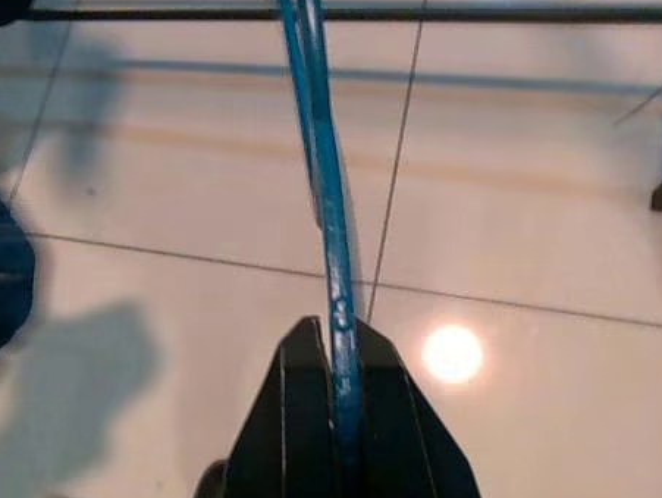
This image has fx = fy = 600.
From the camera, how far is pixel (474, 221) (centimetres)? 71.7 cm.
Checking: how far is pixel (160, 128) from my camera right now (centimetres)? 83.9 cm.
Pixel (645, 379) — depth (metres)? 0.637 m.
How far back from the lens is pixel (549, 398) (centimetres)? 64.7 cm.
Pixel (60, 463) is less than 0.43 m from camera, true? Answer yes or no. No.
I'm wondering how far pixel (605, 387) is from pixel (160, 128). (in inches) 25.4 in.
